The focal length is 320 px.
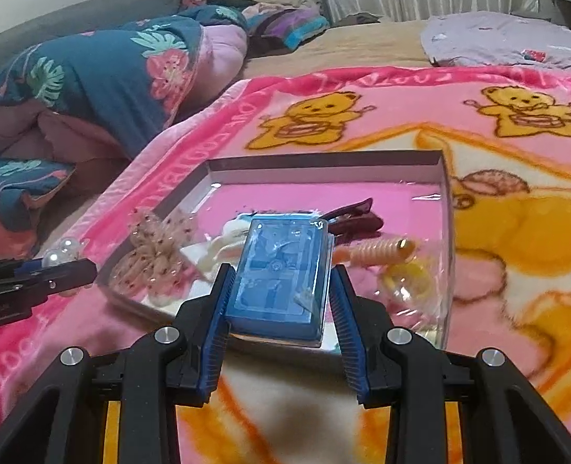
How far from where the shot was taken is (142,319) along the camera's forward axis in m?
0.272

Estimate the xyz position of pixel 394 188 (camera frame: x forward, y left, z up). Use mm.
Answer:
(326, -116, 44)

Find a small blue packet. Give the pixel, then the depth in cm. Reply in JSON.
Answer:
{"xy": [279, 270], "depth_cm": 10.9}

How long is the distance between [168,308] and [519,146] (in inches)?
17.41

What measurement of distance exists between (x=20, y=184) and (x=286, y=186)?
0.461 meters

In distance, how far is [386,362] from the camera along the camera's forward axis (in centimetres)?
7.1

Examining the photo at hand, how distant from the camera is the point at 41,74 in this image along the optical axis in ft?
1.321

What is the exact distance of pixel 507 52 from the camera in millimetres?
562

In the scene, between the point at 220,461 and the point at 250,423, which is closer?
the point at 220,461

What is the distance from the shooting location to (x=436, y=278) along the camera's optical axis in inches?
8.30

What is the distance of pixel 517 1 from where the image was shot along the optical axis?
154.9 centimetres

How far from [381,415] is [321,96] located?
579mm

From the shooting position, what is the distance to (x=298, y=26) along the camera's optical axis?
1181 mm

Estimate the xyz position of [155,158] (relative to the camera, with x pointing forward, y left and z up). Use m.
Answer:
(0.543, 0.237, 0.130)

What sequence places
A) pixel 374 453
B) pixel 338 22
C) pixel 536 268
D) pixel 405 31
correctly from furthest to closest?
pixel 338 22
pixel 405 31
pixel 536 268
pixel 374 453

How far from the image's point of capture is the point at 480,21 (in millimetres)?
978

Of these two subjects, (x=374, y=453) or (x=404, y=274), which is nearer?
(x=374, y=453)

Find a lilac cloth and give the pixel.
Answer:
[537, 49]

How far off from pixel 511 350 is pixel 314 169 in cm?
28.0
